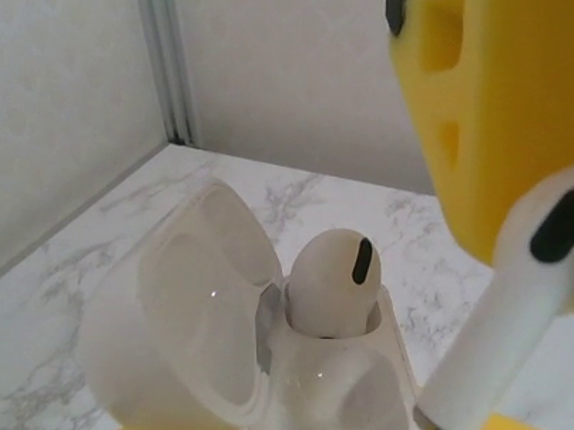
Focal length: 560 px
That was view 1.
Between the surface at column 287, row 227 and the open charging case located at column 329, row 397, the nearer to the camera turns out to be the open charging case located at column 329, row 397.
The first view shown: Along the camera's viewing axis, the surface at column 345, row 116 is 76.1 cm out.
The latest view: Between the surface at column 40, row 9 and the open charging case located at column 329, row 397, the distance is 66.4 cm.
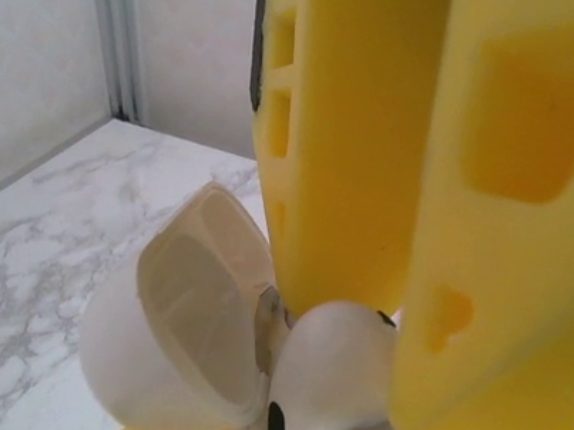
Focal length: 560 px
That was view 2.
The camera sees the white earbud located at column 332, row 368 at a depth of 5.9 cm.
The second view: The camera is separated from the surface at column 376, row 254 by 8.1 cm.
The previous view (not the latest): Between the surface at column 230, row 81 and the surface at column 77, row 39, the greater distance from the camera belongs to the surface at column 230, row 81.
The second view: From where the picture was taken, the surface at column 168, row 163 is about 72.6 cm away.
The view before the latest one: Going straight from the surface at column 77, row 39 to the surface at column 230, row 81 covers 21.0 cm.
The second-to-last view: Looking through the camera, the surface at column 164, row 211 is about 69.0 cm away.
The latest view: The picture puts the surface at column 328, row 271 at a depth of 7.8 cm.
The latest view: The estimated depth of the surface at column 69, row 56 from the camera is 74.2 cm.
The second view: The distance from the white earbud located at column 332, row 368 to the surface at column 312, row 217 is 2.4 cm.
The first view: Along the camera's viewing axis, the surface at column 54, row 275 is 60.0 cm out.
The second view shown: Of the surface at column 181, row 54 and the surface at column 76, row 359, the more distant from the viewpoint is the surface at column 181, row 54.
